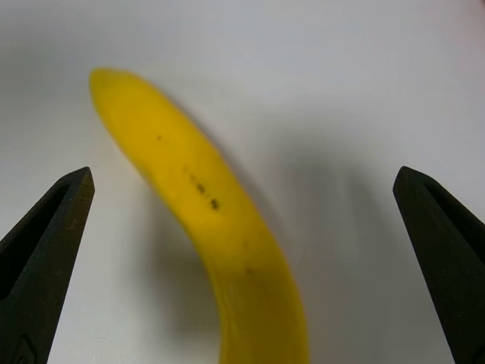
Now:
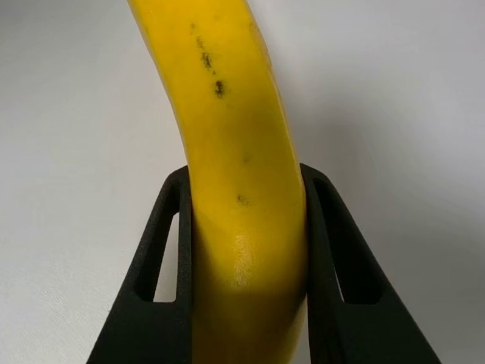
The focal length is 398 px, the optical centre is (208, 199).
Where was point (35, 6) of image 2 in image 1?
[70, 86]
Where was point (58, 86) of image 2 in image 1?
[90, 158]
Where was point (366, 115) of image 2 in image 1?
[367, 180]
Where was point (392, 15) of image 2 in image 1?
[386, 88]
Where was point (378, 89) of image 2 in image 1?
[376, 155]
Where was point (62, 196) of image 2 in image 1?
[96, 260]
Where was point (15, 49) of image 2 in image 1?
[52, 125]
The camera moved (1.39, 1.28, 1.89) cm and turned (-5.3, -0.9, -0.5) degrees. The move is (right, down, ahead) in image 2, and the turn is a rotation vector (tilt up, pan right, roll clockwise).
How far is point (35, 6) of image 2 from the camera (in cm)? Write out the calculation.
In image 1: (70, 86)
Lens distortion: small
With the camera's turn undone = (70, 86) rotated by (5.3, 0.9, 0.5) degrees = (74, 45)
Parallax in x = 74 − 35 = 39 px
Pixels from centre = 74 − 208 = -134 px
Depth = (focal length × move right − pixels from centre × move ahead) / parallax = (398 × 1.39 − (-134) × 1.89) / 39 = (553.22 − (-253.26)) / 39 = 806.48 / 39 = 20.7 cm
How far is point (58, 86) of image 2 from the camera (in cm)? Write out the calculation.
In image 1: (90, 158)
Lens distortion: small
With the camera's turn undone = (90, 158) rotated by (5.3, 0.9, 0.5) degrees = (96, 120)
Parallax in x = 96 − 58 = 38 px
Pixels from centre = 96 − 208 = -112 px
Depth = (focal length × move right − pixels from centre × move ahead) / parallax = (398 × 1.39 − (-112) × 1.89) / 38 = (553.22 − (-211.68)) / 38 = 764.9 / 38 = 20.1 cm
